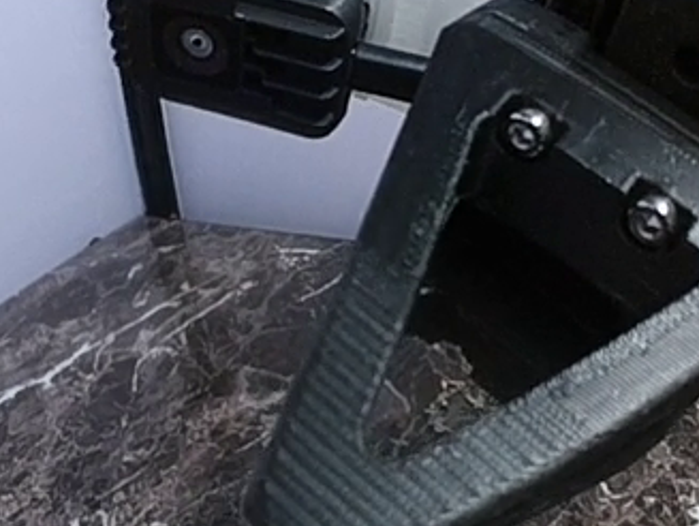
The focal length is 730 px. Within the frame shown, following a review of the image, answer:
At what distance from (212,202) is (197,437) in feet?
1.477

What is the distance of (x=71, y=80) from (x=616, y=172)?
0.734 metres

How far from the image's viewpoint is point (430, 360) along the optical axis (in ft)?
1.610

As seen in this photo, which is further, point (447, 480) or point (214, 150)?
point (214, 150)

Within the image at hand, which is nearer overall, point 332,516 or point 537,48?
point 332,516

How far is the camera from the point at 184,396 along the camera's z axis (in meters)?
0.477

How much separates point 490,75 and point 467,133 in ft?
0.035

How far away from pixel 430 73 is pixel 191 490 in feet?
1.127

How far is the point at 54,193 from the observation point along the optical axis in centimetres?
72.3

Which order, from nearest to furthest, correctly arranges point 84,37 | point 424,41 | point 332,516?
point 332,516, point 424,41, point 84,37

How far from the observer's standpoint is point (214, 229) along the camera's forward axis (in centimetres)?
73.1

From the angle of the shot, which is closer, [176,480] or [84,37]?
[176,480]

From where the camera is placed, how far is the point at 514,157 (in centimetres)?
10.1

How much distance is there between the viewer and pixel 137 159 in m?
0.831

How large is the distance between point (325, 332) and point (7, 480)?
1.325 feet

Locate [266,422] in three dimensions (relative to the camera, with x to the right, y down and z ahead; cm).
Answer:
(-5.2, 9.8, 44.5)

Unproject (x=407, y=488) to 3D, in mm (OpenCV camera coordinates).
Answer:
(6, 24, 76)

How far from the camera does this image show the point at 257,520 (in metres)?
0.076

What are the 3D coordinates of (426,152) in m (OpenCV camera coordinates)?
(0.010, -0.015, 0.096)

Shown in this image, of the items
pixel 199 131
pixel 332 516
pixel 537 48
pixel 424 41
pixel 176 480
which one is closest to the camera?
pixel 332 516

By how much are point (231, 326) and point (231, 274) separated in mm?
87

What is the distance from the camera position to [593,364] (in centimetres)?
8.2

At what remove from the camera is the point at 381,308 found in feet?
0.285
